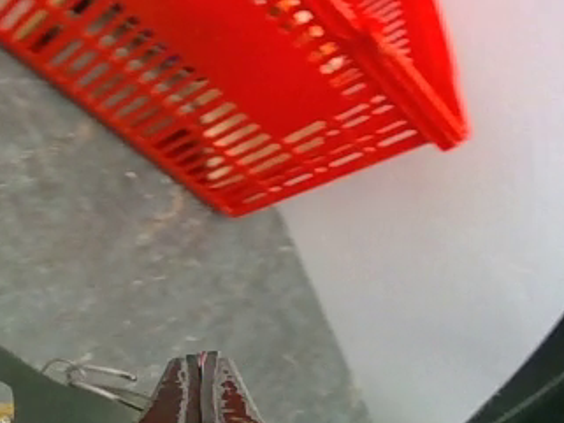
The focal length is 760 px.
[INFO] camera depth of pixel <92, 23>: 56.9 cm
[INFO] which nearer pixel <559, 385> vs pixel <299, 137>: pixel <559, 385>
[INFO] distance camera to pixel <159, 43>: 58.0 cm
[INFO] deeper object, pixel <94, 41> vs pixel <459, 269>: pixel <459, 269>
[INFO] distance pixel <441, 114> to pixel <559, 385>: 38.0 cm
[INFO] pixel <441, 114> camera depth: 61.7 cm
